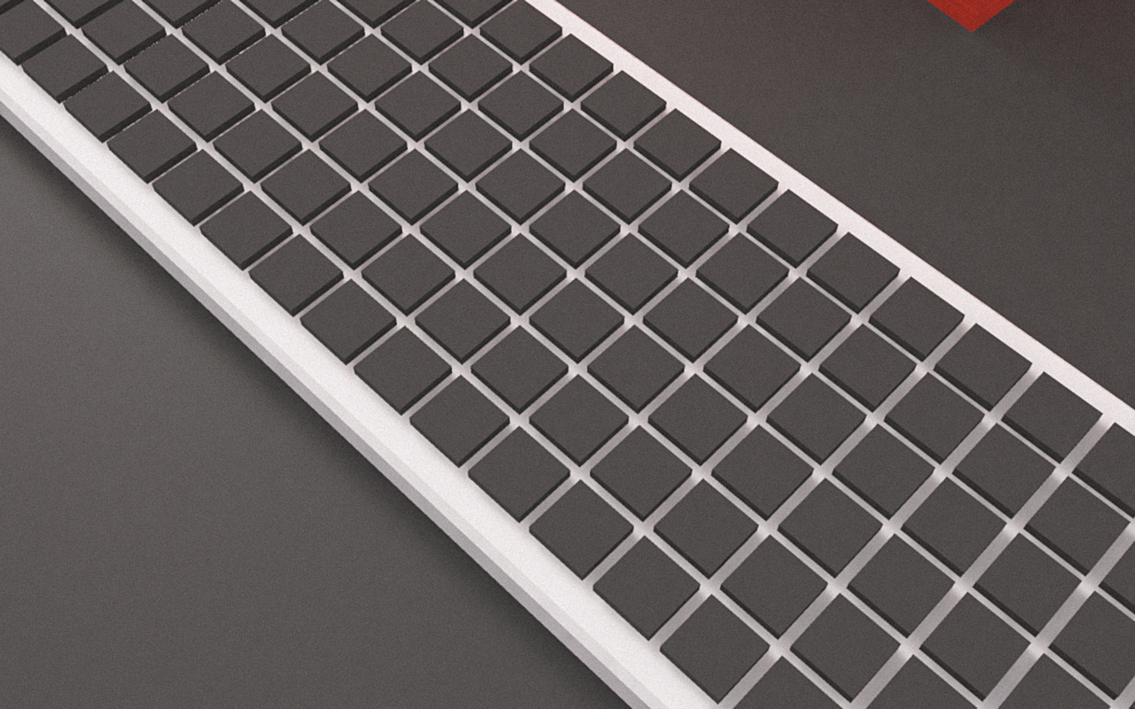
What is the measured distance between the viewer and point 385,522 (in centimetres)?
31.0

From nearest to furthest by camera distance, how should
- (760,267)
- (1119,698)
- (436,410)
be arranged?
1. (1119,698)
2. (436,410)
3. (760,267)

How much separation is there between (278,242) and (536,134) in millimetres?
72

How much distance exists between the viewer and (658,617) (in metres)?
0.281

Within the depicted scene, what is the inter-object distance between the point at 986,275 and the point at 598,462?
0.120 meters

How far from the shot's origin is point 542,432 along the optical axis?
306 millimetres

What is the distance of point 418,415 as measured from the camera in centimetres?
30.6

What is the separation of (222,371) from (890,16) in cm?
21.6

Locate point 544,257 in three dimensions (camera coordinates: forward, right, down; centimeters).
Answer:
(32.9, -0.6, -2.3)

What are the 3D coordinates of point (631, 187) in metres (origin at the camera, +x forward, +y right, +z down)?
(0.341, 0.016, -0.042)

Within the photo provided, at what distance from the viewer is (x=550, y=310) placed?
0.321m

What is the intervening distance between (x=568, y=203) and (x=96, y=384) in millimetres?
123

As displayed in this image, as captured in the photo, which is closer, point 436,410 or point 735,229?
point 436,410

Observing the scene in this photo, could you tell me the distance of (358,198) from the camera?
1.108ft

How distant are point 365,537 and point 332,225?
3.07 inches

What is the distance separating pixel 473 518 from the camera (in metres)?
0.296

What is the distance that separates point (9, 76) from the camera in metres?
0.361

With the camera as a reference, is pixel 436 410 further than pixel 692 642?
Yes

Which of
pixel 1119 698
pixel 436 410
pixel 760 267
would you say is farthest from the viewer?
pixel 760 267

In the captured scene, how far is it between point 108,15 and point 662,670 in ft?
0.759

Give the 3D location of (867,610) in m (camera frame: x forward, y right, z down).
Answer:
(0.286, 0.063, 0.054)

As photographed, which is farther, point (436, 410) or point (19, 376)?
point (19, 376)

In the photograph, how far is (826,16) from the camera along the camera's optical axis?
397mm
